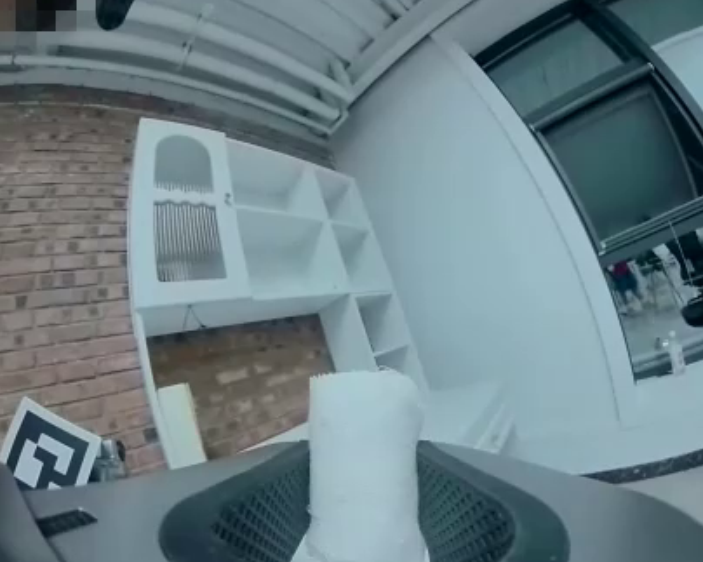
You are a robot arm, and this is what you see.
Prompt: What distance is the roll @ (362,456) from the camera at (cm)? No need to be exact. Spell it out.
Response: eight centimetres

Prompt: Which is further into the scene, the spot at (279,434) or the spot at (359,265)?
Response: the spot at (359,265)

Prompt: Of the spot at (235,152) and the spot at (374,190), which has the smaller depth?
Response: the spot at (235,152)

